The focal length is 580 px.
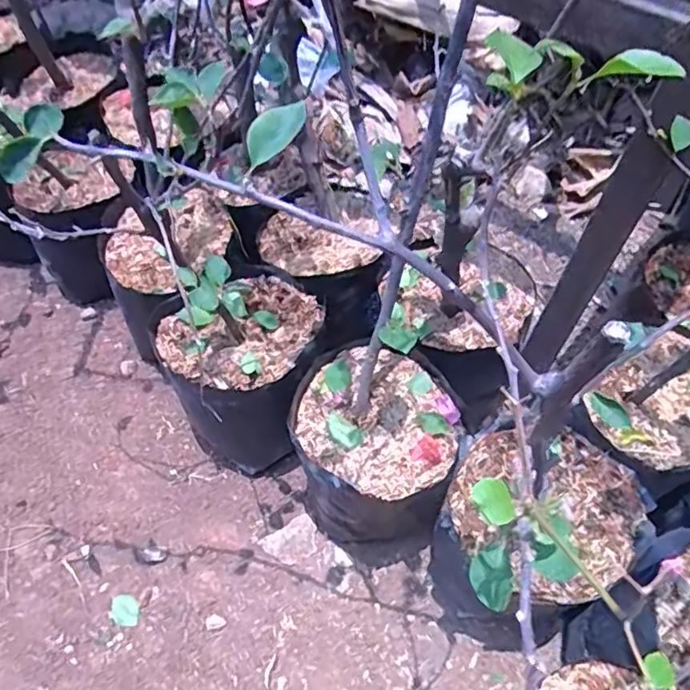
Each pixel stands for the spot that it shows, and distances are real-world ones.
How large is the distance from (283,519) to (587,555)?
31.9 centimetres

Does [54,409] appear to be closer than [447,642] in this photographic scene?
No

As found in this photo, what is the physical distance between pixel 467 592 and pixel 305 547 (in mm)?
173

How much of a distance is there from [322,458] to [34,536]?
0.344m

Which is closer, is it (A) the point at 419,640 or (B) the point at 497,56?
(A) the point at 419,640

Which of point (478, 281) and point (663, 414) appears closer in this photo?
point (663, 414)

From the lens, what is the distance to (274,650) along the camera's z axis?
577 millimetres

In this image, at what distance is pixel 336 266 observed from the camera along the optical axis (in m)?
0.615

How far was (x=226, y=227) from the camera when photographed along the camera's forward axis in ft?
2.121

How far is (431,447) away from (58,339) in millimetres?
527

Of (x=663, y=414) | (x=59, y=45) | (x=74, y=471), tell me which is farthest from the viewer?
(x=59, y=45)

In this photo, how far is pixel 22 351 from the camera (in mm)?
765

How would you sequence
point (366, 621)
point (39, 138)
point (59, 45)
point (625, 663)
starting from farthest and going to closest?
point (59, 45)
point (366, 621)
point (625, 663)
point (39, 138)

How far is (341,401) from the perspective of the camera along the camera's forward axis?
21.79 inches

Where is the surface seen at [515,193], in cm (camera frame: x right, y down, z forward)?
(25.9, -23.0, 88.7)

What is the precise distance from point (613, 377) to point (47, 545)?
0.597m

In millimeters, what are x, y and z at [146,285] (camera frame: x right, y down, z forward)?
(-214, -64, 632)

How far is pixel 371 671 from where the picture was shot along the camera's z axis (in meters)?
0.566

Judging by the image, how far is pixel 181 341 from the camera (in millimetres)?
582

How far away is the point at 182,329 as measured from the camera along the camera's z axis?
23.19 inches

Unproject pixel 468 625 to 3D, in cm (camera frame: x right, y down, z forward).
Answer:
(12.3, 28.0, 58.3)

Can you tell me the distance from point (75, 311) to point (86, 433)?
0.187m

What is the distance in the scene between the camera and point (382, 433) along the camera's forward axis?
542 mm
